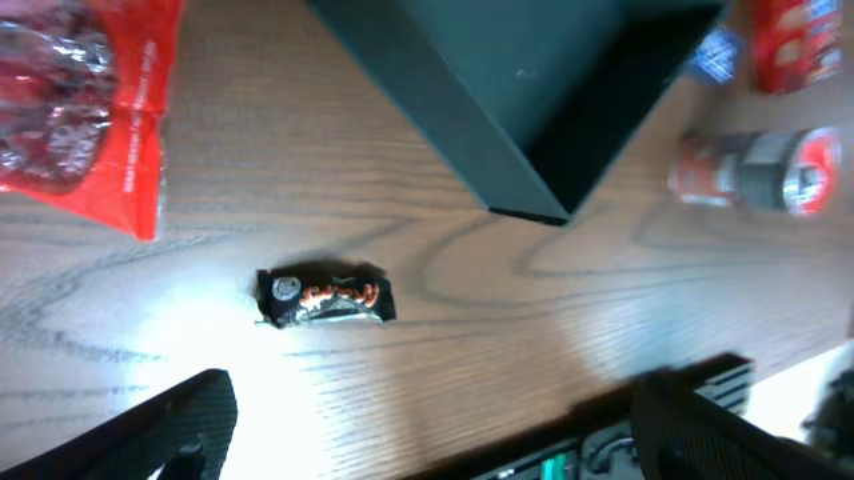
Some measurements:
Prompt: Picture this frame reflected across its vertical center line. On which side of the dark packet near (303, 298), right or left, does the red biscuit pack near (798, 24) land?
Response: left

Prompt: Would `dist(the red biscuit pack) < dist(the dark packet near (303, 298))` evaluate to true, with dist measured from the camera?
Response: no

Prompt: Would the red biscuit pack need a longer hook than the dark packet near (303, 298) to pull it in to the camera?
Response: yes

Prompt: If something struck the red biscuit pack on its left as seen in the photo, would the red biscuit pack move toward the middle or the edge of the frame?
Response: the edge

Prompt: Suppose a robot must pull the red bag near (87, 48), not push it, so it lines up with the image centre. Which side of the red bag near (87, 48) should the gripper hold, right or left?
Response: right

